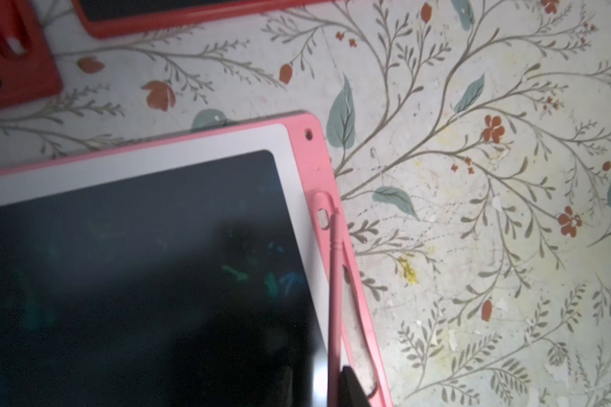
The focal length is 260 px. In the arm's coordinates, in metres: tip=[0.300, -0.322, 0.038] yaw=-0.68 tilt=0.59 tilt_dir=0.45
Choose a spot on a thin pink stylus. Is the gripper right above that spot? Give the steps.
Thin pink stylus: at (335, 235)
Going straight down, the gripper lands at: (303, 361)
Offset right in the image ≈ 0.012 m
Offset up in the image ≈ 0.049 m
Image right, in the arm's axes = (cos(yaw), sin(yaw)) = (cos(-0.68), sin(-0.68)) = (0.778, -0.629)
Image up, in the arm's axes = (-sin(yaw), cos(yaw)) = (0.629, 0.778)
Move = offset right × image right + offset up × image up = 0.012 × (0.778, -0.629) + 0.049 × (0.629, 0.778) = (0.040, 0.031) m
Goal = tip + move = (0.300, -0.322) + (0.040, 0.031) = (0.340, -0.291) m
Length of the move = √(0.040² + 0.031²) = 0.051 m
Lined up (within 0.02 m)? 0.051 ≥ 0.02, so no
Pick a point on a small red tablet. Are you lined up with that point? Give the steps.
Small red tablet: at (110, 16)
Going straight down, the gripper lands at: (303, 361)
Offset right in the image ≈ -0.072 m
Offset up in the image ≈ 0.123 m
Image right, in the arm's axes = (cos(yaw), sin(yaw)) = (cos(-0.68), sin(-0.68)) = (0.778, -0.629)
Image up, in the arm's axes = (-sin(yaw), cos(yaw)) = (0.629, 0.778)
Move = offset right × image right + offset up × image up = -0.072 × (0.778, -0.629) + 0.123 × (0.629, 0.778) = (0.021, 0.141) m
Goal = tip + move = (0.300, -0.322) + (0.021, 0.141) = (0.321, -0.181) m
Length of the move = √(0.021² + 0.141²) = 0.143 m
Lined up (within 0.02 m)? 0.143 ≥ 0.02, so no
